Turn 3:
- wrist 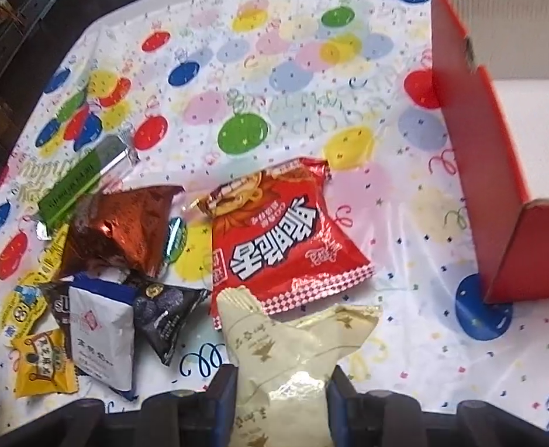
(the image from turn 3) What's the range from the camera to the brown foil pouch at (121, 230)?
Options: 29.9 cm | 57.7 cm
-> 29.9 cm
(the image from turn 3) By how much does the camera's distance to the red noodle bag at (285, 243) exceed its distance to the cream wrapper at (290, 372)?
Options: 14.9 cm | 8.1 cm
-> 14.9 cm
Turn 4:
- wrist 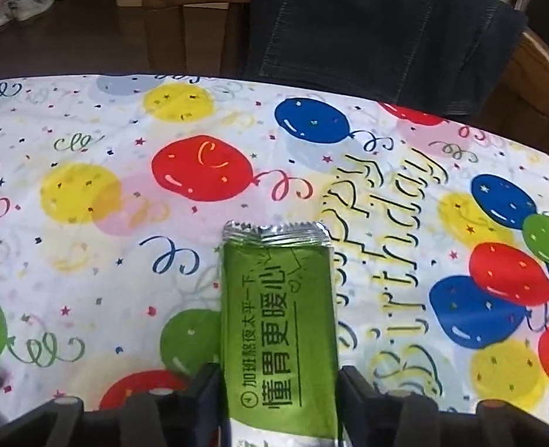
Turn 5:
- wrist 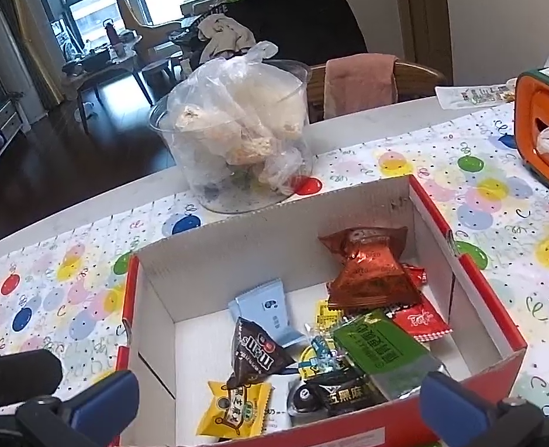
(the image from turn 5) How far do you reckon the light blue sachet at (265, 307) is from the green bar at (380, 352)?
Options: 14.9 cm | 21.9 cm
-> 14.9 cm
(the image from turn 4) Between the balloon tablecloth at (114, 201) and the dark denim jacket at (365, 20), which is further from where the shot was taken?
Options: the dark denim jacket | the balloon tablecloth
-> the dark denim jacket
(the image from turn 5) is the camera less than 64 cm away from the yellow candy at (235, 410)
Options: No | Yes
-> Yes
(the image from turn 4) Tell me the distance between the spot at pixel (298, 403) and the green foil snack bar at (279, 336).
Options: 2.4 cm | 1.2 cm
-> 2.4 cm
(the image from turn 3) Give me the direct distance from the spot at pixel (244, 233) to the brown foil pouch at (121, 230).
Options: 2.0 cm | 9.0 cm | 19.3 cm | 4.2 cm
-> 9.0 cm
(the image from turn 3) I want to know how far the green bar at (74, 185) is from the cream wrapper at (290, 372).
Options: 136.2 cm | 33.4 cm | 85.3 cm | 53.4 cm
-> 33.4 cm
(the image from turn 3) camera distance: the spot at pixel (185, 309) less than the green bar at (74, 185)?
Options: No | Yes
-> Yes
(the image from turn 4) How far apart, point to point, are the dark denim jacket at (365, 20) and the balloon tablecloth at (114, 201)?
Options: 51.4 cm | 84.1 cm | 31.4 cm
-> 31.4 cm
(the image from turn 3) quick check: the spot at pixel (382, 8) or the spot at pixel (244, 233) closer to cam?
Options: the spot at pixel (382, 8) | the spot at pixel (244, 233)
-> the spot at pixel (244, 233)
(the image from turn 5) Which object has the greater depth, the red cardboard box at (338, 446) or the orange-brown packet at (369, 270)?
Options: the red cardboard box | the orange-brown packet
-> the orange-brown packet
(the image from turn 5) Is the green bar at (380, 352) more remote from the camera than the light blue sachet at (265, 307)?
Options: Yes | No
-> No
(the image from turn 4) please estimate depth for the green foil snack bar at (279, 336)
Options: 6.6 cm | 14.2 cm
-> 14.2 cm
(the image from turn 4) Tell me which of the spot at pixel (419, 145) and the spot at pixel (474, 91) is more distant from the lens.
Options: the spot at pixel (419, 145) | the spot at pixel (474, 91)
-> the spot at pixel (474, 91)
